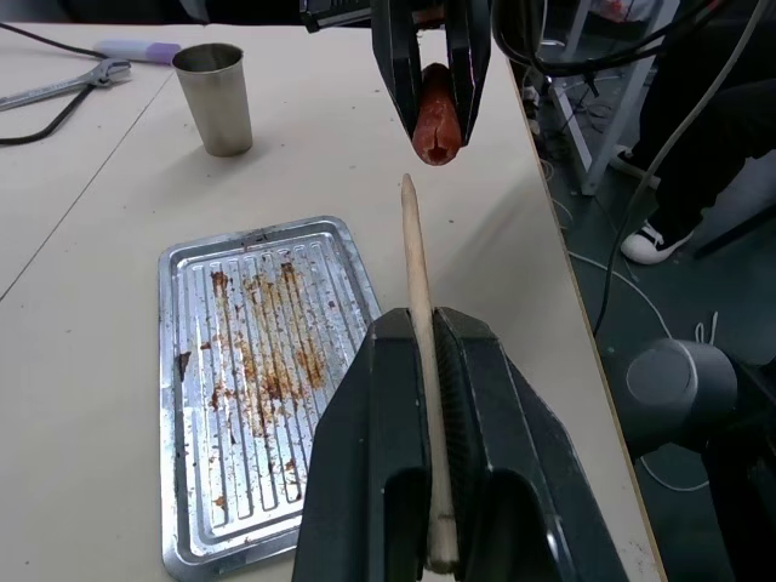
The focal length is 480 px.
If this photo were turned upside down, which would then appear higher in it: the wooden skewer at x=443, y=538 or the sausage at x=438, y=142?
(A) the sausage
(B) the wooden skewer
B

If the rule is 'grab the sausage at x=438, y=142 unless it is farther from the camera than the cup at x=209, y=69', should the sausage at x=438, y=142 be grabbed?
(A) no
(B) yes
B

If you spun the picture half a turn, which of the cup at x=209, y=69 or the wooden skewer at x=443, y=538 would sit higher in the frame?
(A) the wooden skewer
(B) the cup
A

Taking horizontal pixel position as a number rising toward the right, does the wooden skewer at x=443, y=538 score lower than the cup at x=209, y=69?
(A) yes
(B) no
B

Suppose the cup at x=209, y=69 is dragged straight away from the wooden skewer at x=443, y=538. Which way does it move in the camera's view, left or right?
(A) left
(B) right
A

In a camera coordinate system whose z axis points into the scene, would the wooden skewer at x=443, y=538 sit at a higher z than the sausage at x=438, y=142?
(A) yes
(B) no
B

